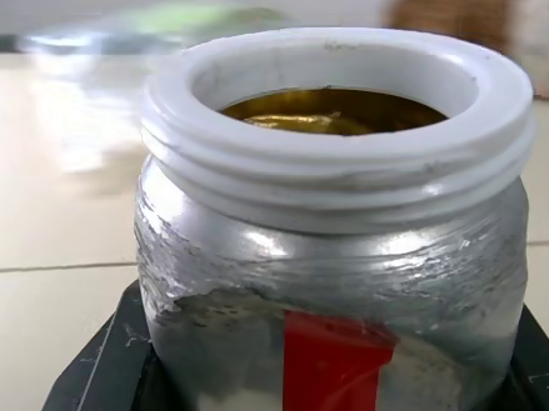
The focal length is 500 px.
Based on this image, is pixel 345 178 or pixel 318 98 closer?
pixel 345 178

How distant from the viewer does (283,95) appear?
0.070 m

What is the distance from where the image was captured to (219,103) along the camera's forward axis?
67mm

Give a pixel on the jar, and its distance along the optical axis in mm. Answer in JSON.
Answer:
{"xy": [330, 310], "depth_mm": 53}

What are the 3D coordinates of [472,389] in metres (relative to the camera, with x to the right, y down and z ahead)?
(0.024, 0.023, 0.060)

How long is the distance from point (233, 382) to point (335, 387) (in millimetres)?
12

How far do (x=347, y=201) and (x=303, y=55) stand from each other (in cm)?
2.9

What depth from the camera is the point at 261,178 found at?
1.95 inches

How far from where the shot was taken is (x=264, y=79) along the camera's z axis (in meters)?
0.069

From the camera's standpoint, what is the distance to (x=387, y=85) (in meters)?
0.069

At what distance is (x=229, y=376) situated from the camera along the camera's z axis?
0.058 m

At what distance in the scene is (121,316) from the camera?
0.227 feet

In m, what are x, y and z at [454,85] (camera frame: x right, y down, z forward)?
(0.023, -0.015, 0.063)

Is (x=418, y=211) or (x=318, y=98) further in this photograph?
(x=318, y=98)

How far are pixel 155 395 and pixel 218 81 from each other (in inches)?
1.65

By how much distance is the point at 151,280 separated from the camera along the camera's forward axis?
0.059 meters
